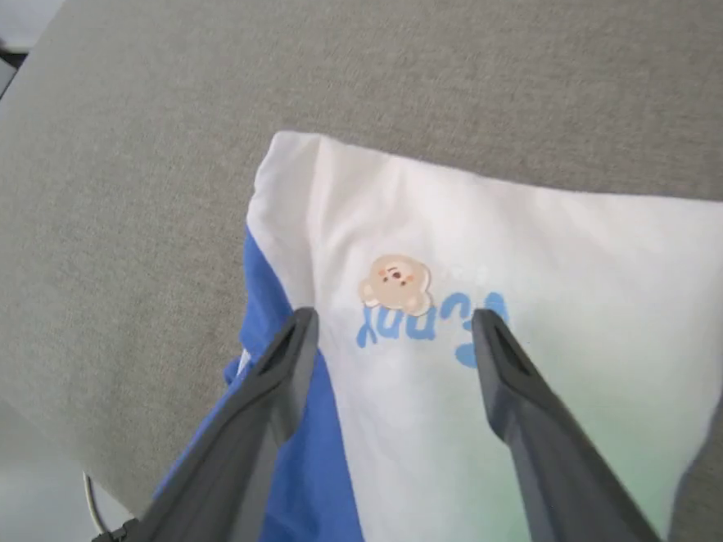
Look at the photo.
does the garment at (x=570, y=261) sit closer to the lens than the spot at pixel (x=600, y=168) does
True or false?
true
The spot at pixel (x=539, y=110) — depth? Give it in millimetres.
179 mm
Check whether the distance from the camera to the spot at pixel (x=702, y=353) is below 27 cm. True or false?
true
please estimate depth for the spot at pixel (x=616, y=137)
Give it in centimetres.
16 cm
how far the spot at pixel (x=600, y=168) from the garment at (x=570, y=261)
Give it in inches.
2 in
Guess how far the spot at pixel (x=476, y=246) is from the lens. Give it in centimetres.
14 cm
